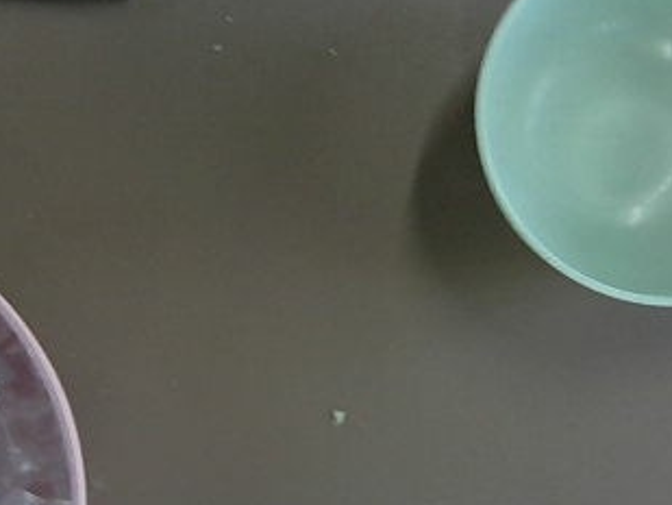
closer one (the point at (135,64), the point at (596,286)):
point at (596,286)
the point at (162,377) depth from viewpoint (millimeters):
396
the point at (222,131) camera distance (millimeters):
404
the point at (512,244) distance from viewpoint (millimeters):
406
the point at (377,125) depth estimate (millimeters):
407
